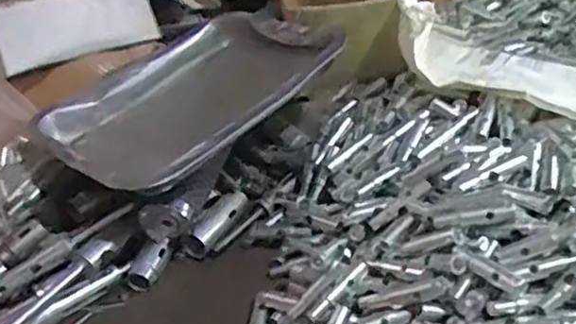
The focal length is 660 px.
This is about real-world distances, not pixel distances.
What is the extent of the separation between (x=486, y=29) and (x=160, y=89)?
1.275 ft

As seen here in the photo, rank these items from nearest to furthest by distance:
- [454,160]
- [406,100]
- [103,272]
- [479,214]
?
[479,214]
[454,160]
[103,272]
[406,100]

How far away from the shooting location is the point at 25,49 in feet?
1.89

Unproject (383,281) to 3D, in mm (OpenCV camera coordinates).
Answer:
(65, 80, 445)

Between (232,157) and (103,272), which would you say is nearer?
(103,272)

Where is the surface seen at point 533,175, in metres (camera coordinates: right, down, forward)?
(0.168, 0.009, 0.452)

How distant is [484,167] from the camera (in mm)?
458

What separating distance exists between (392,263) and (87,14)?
0.36 metres

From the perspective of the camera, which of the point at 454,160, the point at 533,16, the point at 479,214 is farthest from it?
the point at 533,16

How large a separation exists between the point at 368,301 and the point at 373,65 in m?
0.34

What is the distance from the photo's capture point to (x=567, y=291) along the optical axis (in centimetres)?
38.6

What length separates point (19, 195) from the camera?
0.56m

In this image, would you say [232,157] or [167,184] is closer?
[167,184]

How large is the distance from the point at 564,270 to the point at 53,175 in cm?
41.2

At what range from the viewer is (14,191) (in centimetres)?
56.5

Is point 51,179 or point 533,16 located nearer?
point 51,179

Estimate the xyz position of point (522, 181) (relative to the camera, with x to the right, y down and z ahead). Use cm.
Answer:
(16.4, 1.4, 45.9)

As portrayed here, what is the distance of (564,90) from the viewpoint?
55.4 cm

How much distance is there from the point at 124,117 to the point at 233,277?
189mm

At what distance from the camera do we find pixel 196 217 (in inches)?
21.20

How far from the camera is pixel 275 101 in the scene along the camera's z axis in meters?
0.54

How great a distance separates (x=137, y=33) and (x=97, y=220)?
22.2 centimetres

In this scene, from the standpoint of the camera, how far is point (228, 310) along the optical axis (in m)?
0.50
